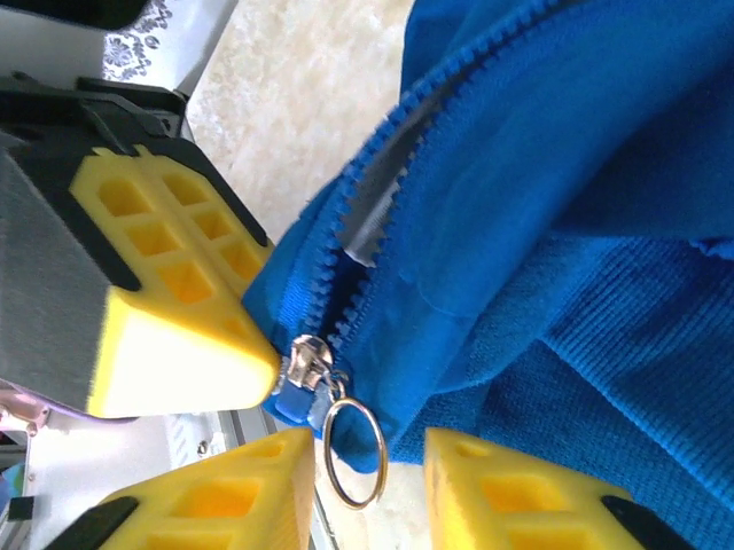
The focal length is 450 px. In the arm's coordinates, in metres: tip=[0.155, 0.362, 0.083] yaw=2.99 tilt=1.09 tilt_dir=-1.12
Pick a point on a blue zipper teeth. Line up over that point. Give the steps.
Blue zipper teeth: at (473, 56)
Going straight down, the gripper lands at: (521, 450)
Offset right in the picture ≈ 0.039 m (measured in the arm's xy plane; from this camera angle, the point appears left of the landing spot)
Offset up in the picture ≈ 0.072 m
Picture right, in the arm's axes = (cos(yaw), sin(yaw)) = (cos(2.99), sin(2.99)) = (-0.989, 0.151)
Picture up, in the arm's axes = (-sin(yaw), cos(yaw)) = (-0.151, -0.989)
Move = offset right · picture right + offset up · picture up = 0.039 · (-0.989, 0.151) + 0.072 · (-0.151, -0.989) = (-0.049, -0.065) m
Goal = tip + move = (0.155, 0.362) + (-0.049, -0.065) = (0.106, 0.297) m
Distance to move = √((-0.049)² + (-0.065)²) = 0.081 m
Lined up before moving (within 0.02 m)? 0.081 ≥ 0.02, so no
